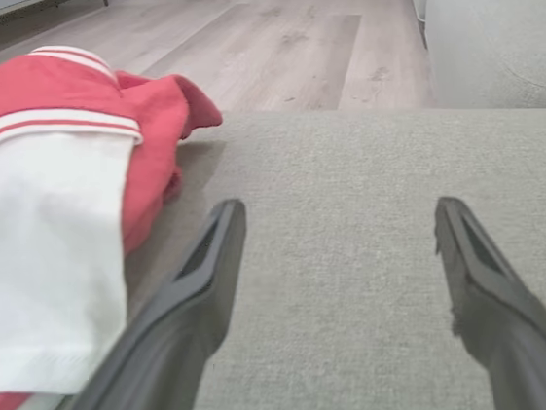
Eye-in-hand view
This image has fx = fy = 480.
pixel column 518, row 143 observed depth = 31.4 cm
pixel column 443, row 120 distance from viewpoint = 37.4 cm
distance from camera to pixel column 17, row 73 = 26.3 cm
nearest to cam (pixel column 421, row 83|pixel column 262, row 346) = pixel column 262, row 346
Euclidean pixel column 262, row 346–pixel column 518, row 143 = 23.1 cm
nearer to lens (pixel column 262, row 286 / pixel column 53, row 329) = pixel column 53, row 329
